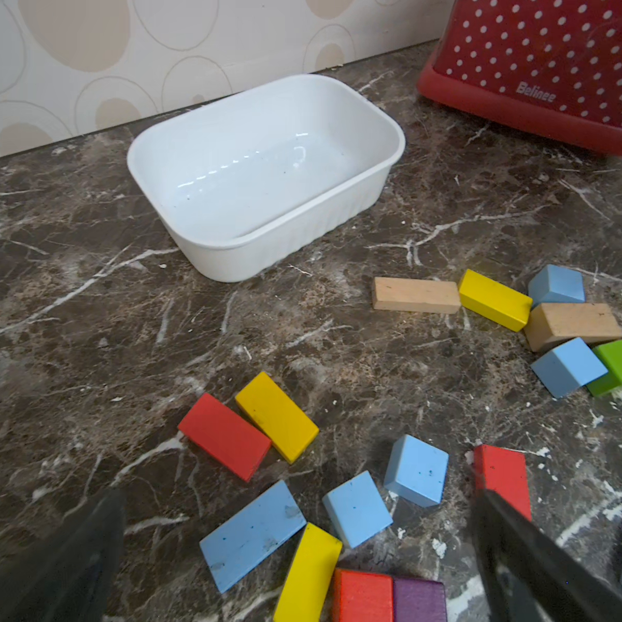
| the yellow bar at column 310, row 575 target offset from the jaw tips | 0.7 cm right, then 13.5 cm down, then 5.4 cm forward |
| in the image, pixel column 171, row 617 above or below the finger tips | below |
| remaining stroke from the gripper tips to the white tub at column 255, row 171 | 35.2 cm |
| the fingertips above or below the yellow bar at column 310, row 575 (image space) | above |
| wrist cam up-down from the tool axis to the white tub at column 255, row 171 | 4.1 cm up |
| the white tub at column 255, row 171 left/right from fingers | 4.8 cm left |
